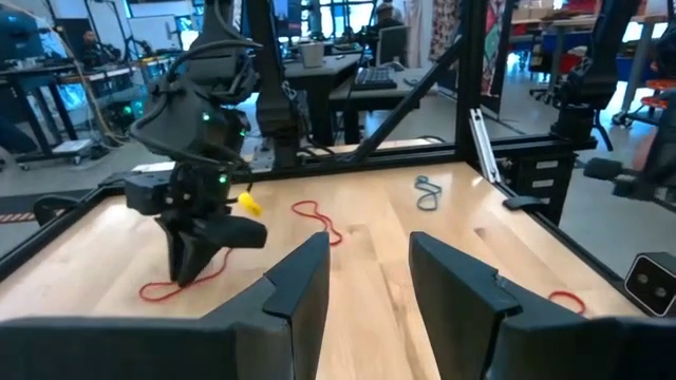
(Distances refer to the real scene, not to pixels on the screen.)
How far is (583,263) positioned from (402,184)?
0.990 feet

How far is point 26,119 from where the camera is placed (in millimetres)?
3482

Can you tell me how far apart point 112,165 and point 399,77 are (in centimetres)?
334.3

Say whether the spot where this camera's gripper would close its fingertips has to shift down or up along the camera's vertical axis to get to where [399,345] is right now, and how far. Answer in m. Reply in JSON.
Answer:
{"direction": "down", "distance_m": 0.118}

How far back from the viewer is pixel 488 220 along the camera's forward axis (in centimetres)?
49.1

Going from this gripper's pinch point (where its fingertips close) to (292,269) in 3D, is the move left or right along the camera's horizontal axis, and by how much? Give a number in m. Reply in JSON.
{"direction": "left", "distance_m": 0.021}

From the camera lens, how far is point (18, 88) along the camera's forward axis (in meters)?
3.357

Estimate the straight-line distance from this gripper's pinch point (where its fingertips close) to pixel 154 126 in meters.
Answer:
0.300

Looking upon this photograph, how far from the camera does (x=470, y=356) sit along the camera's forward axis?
0.229 ft

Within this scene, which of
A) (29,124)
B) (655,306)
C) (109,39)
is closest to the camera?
(655,306)

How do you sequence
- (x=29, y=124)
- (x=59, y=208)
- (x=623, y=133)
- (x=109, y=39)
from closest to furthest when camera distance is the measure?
1. (x=59, y=208)
2. (x=623, y=133)
3. (x=29, y=124)
4. (x=109, y=39)

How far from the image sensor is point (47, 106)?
3.603m

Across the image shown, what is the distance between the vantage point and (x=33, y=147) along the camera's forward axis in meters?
3.599

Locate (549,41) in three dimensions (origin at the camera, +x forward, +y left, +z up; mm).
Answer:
(4038, -2490, 1810)

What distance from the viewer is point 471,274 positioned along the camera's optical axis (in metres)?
0.075

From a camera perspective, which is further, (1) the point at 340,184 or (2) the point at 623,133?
(2) the point at 623,133

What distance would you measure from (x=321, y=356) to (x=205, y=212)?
0.661 feet

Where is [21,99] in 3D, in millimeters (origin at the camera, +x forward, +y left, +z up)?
(3389, 3190, 937)

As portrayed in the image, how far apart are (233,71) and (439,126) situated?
288.4cm

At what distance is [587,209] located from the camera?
200.7 cm

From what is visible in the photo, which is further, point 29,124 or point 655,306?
point 29,124

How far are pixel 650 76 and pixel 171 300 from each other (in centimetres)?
438.2

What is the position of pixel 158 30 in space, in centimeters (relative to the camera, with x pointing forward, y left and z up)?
(472.3, 253.4, 227.7)

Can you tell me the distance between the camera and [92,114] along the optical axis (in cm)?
401.2

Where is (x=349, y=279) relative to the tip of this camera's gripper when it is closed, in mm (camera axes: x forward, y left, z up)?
(288, 1, -80)

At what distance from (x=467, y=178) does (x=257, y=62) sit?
0.423 metres

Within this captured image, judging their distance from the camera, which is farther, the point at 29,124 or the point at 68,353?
the point at 29,124
